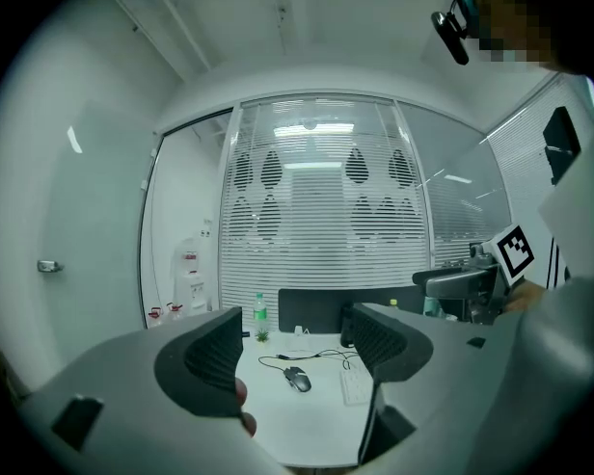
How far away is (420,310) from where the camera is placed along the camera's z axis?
60.1cm

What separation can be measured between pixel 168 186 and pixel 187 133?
0.75m

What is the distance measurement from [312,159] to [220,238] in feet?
2.40

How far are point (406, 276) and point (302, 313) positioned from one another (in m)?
0.61

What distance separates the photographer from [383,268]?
71.9 cm

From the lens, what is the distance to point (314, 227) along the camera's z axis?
786 millimetres

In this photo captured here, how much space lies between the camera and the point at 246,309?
746 mm

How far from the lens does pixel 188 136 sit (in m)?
1.37

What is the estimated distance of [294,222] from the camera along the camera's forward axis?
799 millimetres

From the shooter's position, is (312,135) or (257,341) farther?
(312,135)

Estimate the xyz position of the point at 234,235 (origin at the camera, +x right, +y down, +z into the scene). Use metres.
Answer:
(-0.364, -0.011, 0.814)

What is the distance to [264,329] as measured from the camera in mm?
598

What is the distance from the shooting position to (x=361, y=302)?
2.111 feet

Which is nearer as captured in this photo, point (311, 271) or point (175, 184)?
point (311, 271)

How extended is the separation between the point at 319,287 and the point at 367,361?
2.307 ft

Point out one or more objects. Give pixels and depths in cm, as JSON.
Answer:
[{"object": "blinds", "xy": [315, 213], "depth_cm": 79.6}]

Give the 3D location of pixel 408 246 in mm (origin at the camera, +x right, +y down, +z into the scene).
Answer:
(638, 50, 718)

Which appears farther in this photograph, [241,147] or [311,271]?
[241,147]
